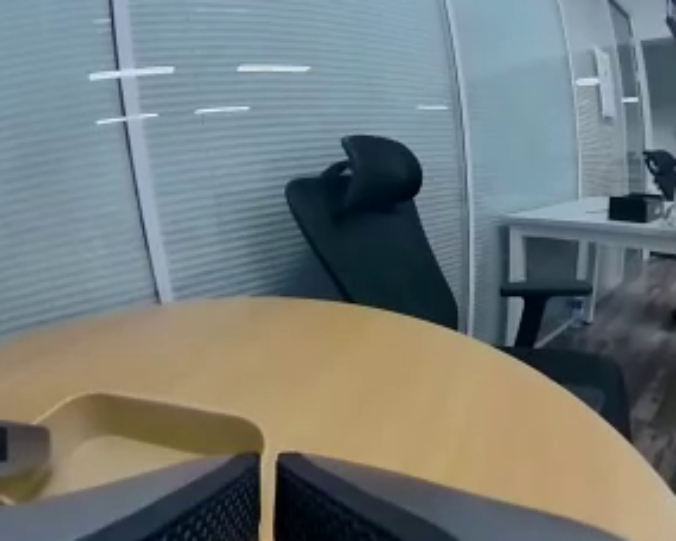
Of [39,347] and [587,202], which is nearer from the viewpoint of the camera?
[39,347]

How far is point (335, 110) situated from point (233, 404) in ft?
2.831

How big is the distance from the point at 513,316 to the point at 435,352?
124.3 cm

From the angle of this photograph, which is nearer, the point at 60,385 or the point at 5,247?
the point at 60,385

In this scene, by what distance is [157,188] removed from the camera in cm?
73.7

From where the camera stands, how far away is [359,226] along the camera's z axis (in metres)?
0.840

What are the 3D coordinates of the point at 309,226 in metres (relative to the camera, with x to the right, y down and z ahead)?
(-0.056, -0.087, 0.710)

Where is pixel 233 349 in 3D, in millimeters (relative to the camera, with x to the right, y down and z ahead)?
(-139, 108, 464)

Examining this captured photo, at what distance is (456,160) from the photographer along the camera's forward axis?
127.0cm

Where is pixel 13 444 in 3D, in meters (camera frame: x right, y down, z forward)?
(-0.181, 0.101, 0.141)

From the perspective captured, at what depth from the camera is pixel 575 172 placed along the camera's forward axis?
1876 mm

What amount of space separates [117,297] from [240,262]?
31.3 centimetres

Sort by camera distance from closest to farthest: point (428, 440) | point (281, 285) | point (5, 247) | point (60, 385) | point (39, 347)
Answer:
point (428, 440)
point (60, 385)
point (39, 347)
point (5, 247)
point (281, 285)

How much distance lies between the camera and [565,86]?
172.8cm

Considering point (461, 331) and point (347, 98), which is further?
point (461, 331)

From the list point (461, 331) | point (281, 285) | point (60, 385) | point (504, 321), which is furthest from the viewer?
point (504, 321)

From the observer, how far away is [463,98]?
1.243 meters

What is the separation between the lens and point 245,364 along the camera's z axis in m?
0.421

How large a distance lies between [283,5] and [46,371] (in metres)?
0.996

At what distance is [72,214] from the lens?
25.18 inches

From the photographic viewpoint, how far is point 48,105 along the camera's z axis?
1.875 feet

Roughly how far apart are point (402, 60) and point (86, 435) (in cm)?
123.5

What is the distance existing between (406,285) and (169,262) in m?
0.579
